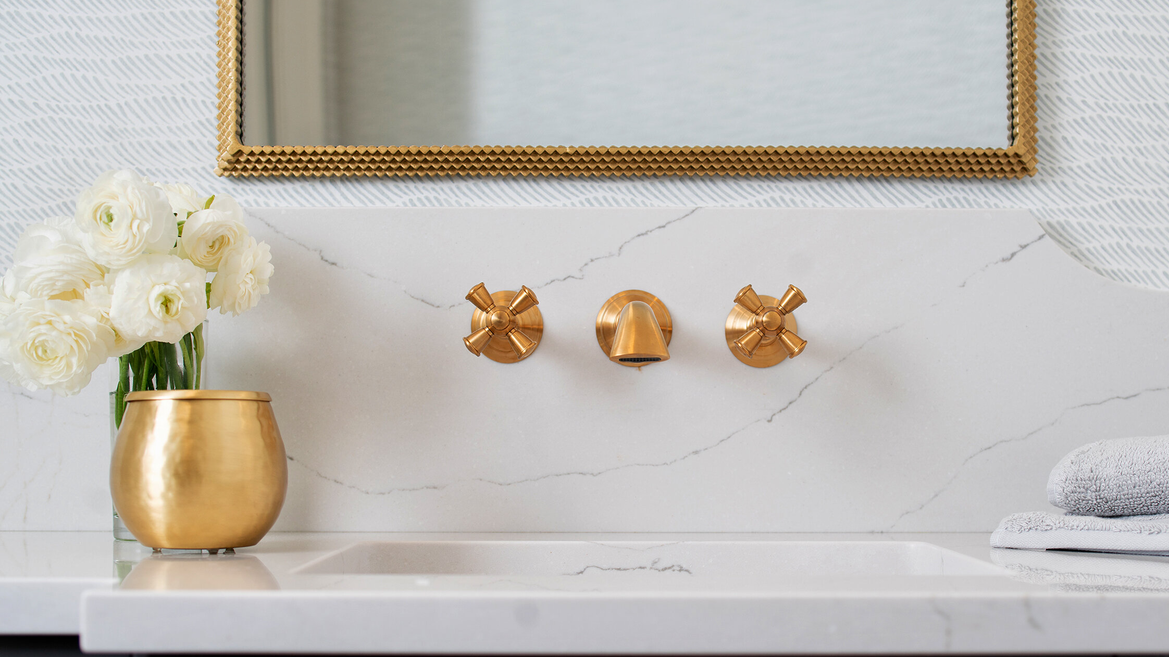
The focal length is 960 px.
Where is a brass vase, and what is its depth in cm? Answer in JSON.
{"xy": [198, 468], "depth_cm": 60.8}
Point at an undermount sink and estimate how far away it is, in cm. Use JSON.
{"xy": [649, 560], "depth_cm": 73.6}
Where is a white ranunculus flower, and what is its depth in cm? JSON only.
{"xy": [125, 218], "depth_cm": 62.9}
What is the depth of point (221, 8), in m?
0.819
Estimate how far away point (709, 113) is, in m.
0.820
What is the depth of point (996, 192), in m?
0.830
